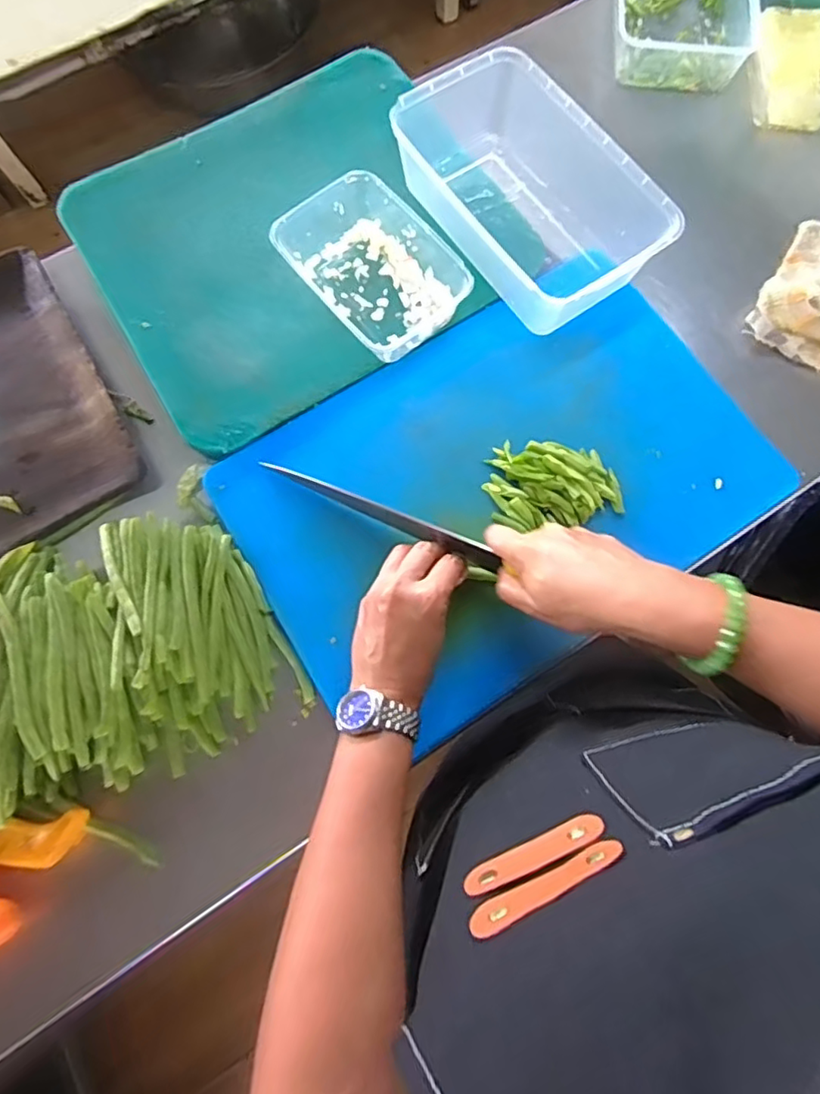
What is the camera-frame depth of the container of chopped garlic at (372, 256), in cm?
56.5
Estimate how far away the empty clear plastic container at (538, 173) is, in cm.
58.5
